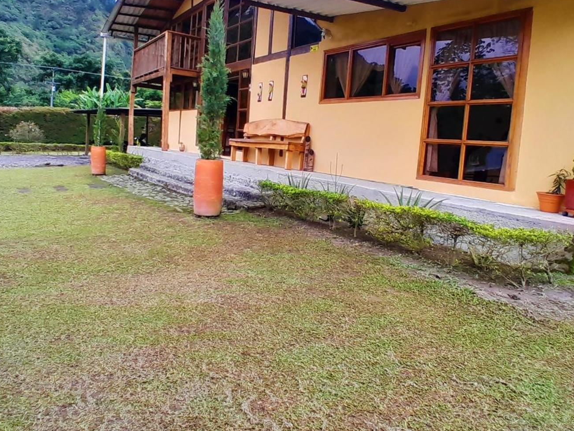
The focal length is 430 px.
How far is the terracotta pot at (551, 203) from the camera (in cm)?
476.6
